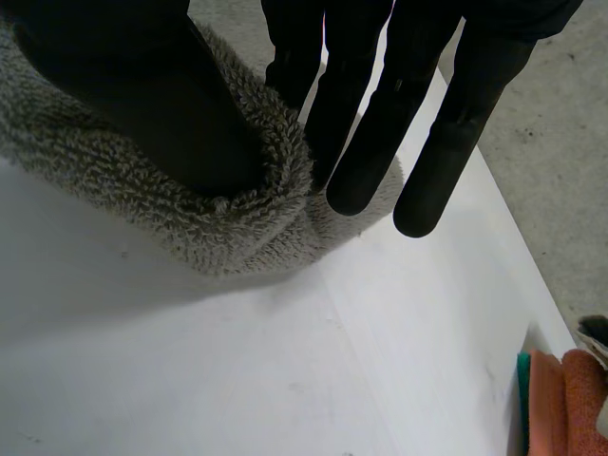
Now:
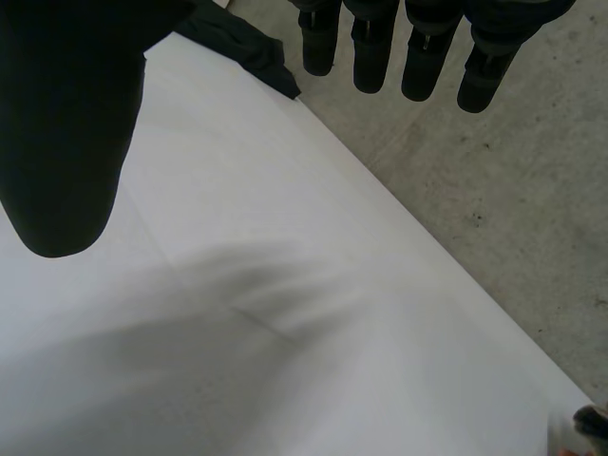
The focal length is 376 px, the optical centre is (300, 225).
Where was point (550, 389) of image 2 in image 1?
[535, 303]
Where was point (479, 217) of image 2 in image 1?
[530, 132]
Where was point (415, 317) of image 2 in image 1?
[447, 218]
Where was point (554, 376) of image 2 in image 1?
[541, 293]
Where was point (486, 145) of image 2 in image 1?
[572, 56]
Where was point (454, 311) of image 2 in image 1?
[479, 219]
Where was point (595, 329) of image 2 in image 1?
[595, 263]
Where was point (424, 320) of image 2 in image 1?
[453, 222]
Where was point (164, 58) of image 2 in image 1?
out of view
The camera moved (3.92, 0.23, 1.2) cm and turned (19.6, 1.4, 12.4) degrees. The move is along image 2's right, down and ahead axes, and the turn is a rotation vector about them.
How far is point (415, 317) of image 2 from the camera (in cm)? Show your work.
In image 1: (447, 218)
Lens distortion: small
Corrected for the turn = (447, 218) rotated by (-19.6, -1.4, -12.4) degrees = (451, 317)
Shift in x = 451 - 415 = 36 px
Pixels from centre = 451 - 300 = 151 px
Depth = (focal length * move right - pixels from centre * move ahead) / shift = (376 * 3.92 - 151 * 1.2) / 36 = (1473.92 - 181.2) / 36 = 1292.72 / 36 = 35.9 cm
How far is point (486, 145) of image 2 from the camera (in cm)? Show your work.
In image 1: (572, 56)
Lens distortion: small
Corrected for the turn = (572, 56) rotated by (-19.6, -1.4, -12.4) degrees = (506, 150)
Shift in x = 506 - 486 = 20 px
Pixels from centre = 506 - 300 = 206 px
Depth = (focal length * move right - pixels from centre * move ahead) / shift = (376 * 3.92 - 206 * 1.2) / 20 = (1473.92 - 247.2) / 20 = 1226.72 / 20 = 61.3 cm
